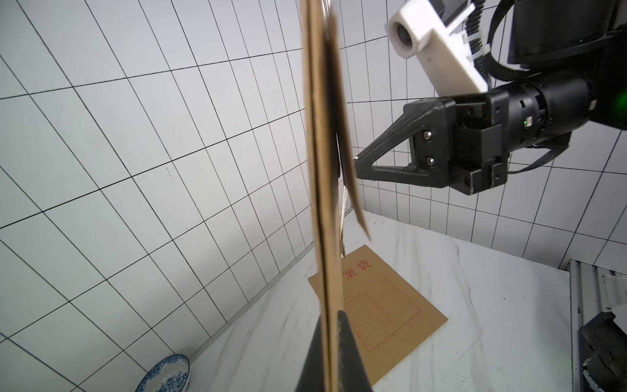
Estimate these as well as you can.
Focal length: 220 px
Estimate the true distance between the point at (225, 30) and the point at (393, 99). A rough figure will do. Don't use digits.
Fifty centimetres.
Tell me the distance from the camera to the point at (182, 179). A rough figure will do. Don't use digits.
Fifty-one centimetres.
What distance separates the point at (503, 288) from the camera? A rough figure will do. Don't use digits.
Fifty-seven centimetres.
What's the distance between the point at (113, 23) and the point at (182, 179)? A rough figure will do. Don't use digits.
Twenty-eight centimetres.
